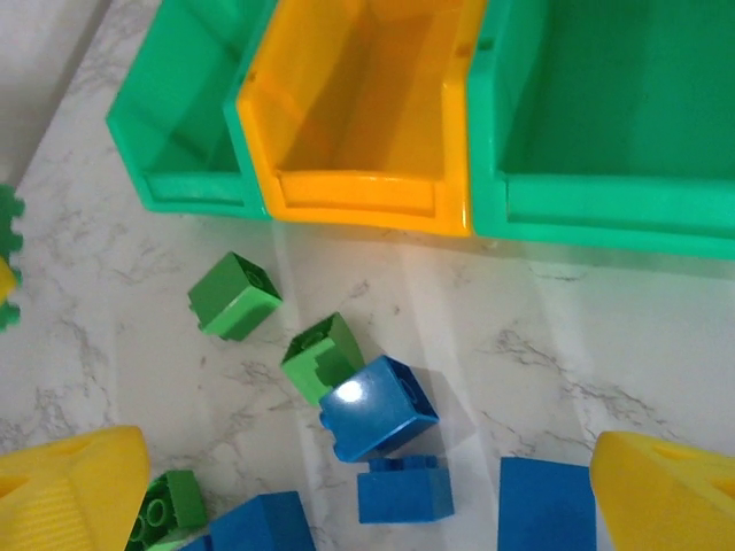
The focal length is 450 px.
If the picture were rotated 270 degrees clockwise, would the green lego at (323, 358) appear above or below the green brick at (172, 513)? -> Above
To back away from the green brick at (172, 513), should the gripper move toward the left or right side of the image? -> Right
